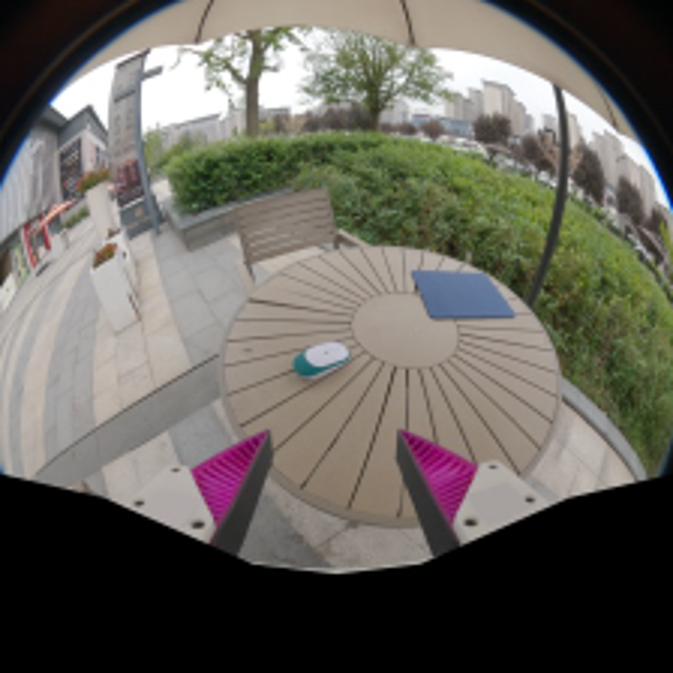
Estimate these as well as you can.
more distant of point (x=334, y=425) / point (x=313, y=193)	point (x=313, y=193)
farther from viewpoint point (x=181, y=319) vs point (x=121, y=374)	point (x=181, y=319)
distance between point (x=121, y=374) and point (x=422, y=259) (cm)	195
